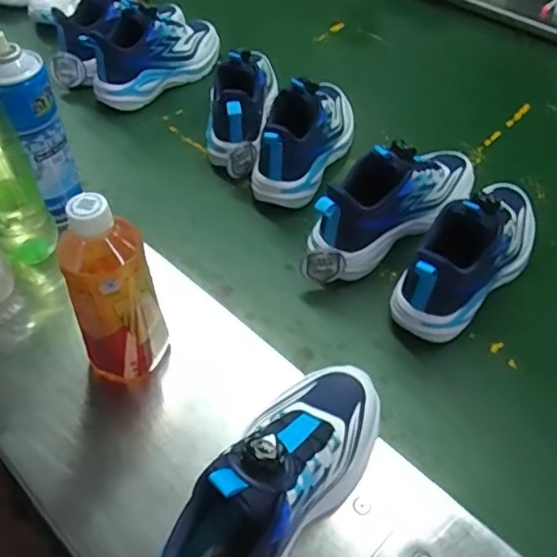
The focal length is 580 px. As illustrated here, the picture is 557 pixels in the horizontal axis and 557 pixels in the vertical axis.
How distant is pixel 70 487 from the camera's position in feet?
1.594

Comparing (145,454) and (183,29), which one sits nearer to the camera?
(145,454)

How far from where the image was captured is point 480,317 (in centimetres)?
61.4

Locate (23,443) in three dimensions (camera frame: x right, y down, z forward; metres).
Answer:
(-0.220, 0.143, 0.503)

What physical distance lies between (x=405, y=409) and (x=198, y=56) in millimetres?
642

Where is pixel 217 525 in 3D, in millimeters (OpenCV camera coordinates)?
(-45, 182, 431)

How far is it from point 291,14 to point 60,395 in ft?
3.431

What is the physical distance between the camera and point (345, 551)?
1.448 ft

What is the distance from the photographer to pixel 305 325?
0.617 m

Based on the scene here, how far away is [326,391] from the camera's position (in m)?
0.474

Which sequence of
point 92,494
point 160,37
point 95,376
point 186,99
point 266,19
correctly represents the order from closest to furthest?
point 92,494 < point 95,376 < point 160,37 < point 186,99 < point 266,19

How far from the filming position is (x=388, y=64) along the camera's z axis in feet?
3.707

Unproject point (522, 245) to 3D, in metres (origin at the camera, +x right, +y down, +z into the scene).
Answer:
(0.268, -0.036, 0.641)

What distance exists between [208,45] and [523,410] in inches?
28.08

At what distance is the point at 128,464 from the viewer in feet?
1.610

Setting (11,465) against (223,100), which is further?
(223,100)

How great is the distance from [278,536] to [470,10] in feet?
3.358

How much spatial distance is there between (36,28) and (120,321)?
0.816 meters

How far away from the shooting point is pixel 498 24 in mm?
1044

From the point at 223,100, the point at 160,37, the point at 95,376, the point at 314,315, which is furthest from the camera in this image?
the point at 160,37

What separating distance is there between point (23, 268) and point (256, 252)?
255 mm

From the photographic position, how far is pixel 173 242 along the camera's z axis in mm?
711

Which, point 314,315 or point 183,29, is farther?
point 183,29
